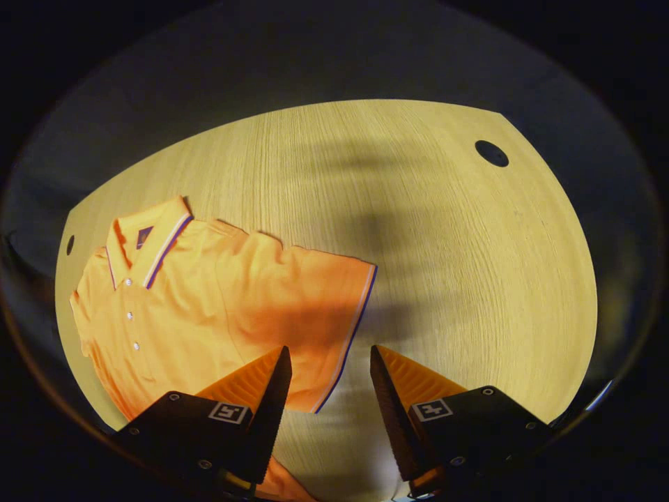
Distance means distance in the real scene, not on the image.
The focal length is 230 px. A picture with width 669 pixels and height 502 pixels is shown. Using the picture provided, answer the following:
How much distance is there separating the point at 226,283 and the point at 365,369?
5.66 inches

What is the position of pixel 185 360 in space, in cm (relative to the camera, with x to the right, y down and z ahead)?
(-14.0, 11.7, 15.1)

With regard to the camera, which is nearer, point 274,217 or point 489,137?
point 274,217

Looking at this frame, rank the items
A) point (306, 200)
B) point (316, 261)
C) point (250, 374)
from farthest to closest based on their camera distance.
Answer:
point (306, 200)
point (316, 261)
point (250, 374)

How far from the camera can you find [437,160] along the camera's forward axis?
220 mm

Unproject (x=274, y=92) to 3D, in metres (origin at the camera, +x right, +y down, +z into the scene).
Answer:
(-0.079, -0.252, 0.227)

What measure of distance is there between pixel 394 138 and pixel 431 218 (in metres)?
0.127

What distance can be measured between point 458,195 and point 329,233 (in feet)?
0.472

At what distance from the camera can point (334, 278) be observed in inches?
7.19

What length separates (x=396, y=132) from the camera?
237 millimetres

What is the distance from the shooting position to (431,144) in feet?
0.750

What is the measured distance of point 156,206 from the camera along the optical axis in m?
0.213

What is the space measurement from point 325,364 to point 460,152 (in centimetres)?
30.5

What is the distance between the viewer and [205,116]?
0.772 feet

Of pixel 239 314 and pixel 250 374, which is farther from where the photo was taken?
pixel 239 314

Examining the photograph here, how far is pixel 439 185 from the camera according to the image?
0.684ft

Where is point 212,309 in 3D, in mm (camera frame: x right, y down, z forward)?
(-107, 58, 168)

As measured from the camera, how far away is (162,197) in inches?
9.00

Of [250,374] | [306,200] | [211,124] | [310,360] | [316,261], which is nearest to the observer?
[250,374]

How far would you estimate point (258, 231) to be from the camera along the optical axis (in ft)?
0.659

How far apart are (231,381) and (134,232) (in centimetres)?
26.7

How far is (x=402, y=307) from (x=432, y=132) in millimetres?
252

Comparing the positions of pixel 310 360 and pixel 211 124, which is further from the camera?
pixel 211 124
